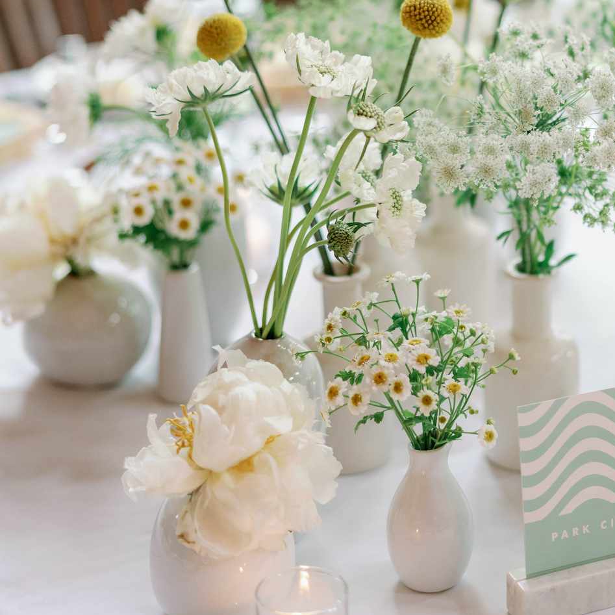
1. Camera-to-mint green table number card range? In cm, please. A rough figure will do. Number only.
126
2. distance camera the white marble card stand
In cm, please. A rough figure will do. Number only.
126
